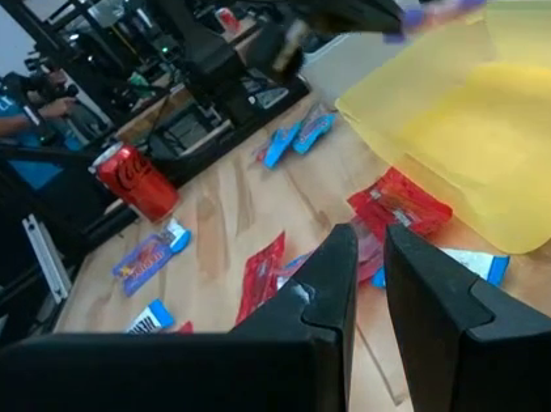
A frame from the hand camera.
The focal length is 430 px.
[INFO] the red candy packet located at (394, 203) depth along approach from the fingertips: 21.7 cm
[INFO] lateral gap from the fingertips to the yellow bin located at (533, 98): Right 15.8 cm
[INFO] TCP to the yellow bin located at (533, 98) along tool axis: 27.7 cm
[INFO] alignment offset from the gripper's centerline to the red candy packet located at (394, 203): Right 3.3 cm, then down 8.6 cm
